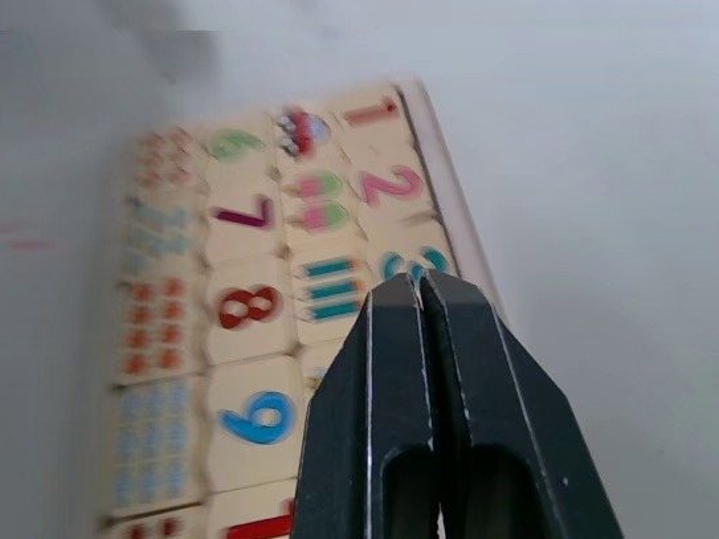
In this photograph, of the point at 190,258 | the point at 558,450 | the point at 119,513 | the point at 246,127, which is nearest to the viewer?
the point at 558,450

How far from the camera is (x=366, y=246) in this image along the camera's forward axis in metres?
0.161

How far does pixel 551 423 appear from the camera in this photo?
0.062m

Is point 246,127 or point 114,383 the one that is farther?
point 246,127

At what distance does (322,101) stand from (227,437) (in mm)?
124

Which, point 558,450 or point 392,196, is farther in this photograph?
point 392,196

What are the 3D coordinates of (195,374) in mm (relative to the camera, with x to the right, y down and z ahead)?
(-47, 30, 147)

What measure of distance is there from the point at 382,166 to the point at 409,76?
4.6cm

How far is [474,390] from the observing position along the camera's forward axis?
0.064 metres

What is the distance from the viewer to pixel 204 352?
0.493ft

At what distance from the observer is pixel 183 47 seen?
0.222m

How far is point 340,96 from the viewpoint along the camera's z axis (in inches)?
7.61

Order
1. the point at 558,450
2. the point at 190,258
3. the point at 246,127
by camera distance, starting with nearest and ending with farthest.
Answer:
the point at 558,450 → the point at 190,258 → the point at 246,127

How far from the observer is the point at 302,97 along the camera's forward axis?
0.195 meters

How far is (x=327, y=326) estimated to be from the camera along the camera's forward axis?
15.0 cm

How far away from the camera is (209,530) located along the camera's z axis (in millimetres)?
128

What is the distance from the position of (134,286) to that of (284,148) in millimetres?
69

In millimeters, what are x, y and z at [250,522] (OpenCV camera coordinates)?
(-27, 62, 128)

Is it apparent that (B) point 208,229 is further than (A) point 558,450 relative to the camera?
Yes

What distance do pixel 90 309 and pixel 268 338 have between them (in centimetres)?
6.0

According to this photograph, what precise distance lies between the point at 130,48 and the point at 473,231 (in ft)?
0.575

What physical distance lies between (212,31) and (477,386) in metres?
0.216

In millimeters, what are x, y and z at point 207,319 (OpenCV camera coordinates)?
(-46, 15, 155)
